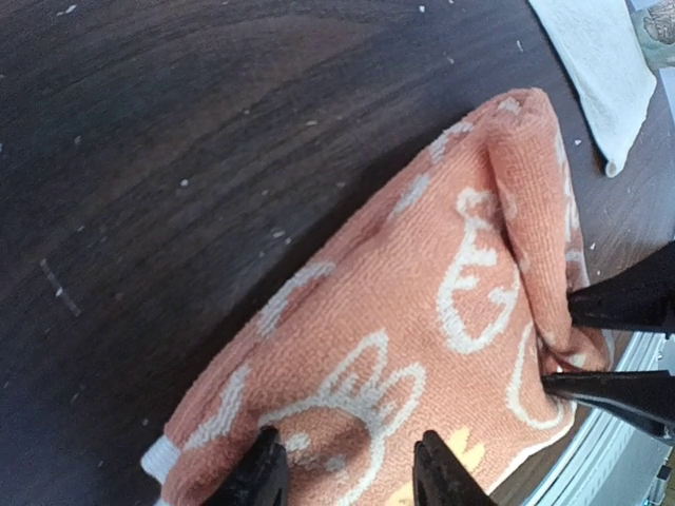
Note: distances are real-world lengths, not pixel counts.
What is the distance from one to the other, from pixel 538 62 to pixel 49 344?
245 millimetres

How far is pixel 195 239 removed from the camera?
0.295 ft

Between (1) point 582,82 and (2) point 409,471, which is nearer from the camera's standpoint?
(2) point 409,471

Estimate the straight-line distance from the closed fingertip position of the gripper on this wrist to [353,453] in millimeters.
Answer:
9

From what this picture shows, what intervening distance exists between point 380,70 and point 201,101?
6.2 centimetres

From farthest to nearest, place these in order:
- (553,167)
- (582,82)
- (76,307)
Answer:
1. (582,82)
2. (553,167)
3. (76,307)

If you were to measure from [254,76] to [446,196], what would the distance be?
0.069m

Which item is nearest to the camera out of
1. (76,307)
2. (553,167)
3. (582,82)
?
(76,307)

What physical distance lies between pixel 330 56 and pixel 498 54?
0.303ft

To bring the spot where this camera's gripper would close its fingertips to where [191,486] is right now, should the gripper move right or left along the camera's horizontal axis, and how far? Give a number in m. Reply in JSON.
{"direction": "left", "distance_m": 0.040}

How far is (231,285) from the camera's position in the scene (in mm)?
95

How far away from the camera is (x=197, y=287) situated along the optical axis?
3.57 inches

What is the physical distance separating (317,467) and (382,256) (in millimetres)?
66

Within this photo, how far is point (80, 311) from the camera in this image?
7.6 cm

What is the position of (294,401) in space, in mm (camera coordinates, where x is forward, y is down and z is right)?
(90, 37, -14)

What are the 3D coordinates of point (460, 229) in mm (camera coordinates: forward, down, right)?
(109, -11, 36)

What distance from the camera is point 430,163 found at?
0.108 metres

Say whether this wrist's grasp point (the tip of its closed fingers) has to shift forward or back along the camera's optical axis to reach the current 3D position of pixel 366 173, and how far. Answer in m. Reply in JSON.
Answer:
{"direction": "forward", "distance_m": 0.019}

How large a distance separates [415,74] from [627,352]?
11.10 inches

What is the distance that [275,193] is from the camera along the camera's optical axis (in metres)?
0.099

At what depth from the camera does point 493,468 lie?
0.126 m

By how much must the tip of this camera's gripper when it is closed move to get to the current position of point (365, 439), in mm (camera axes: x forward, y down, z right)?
(7, 1, 5)

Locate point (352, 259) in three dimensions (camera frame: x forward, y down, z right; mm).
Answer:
(97, -1, 2)

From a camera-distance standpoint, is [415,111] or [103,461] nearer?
[103,461]

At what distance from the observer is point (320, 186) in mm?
105

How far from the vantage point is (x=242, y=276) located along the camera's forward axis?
96 mm
